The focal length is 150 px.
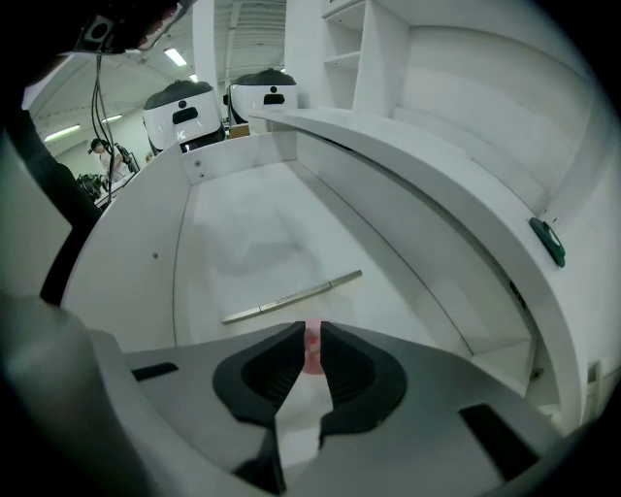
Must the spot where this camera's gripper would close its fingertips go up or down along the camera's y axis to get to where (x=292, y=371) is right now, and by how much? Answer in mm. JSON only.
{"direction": "down", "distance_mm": 27}

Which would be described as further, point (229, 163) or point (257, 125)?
point (257, 125)

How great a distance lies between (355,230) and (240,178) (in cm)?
28.5

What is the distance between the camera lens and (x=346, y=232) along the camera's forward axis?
20.8cm

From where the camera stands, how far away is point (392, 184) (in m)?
0.155

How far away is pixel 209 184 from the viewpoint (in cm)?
28.6

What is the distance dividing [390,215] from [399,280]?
0.083 meters

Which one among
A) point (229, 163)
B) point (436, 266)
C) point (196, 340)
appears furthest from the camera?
point (229, 163)

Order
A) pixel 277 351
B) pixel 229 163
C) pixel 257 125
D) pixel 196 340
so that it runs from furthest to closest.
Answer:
pixel 257 125 → pixel 229 163 → pixel 196 340 → pixel 277 351

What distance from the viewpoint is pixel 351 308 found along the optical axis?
143 millimetres

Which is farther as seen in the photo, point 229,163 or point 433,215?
point 229,163

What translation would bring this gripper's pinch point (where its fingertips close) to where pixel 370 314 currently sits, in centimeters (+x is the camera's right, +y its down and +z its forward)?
(6.8, 1.4, 3.3)

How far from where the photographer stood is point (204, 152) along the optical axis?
0.255 m

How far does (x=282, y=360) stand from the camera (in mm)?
72

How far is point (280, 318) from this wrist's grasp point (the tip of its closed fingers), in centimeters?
3.8

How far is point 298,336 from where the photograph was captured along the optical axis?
9.3cm

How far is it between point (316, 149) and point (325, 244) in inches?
8.43

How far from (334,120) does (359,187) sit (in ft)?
0.337

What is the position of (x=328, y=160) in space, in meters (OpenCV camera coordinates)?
(0.031, -0.167, 0.249)

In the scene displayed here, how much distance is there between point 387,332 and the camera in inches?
5.02

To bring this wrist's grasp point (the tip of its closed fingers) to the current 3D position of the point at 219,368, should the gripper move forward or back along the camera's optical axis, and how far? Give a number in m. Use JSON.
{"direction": "back", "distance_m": 0.065}

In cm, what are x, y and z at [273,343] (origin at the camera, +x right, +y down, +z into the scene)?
(-2.1, 5.0, 6.9)

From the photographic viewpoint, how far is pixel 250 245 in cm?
18.6

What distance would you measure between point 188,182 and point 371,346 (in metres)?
0.435

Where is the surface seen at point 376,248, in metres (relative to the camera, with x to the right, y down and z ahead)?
(0.090, -0.002, 0.192)

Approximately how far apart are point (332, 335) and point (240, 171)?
0.401 meters
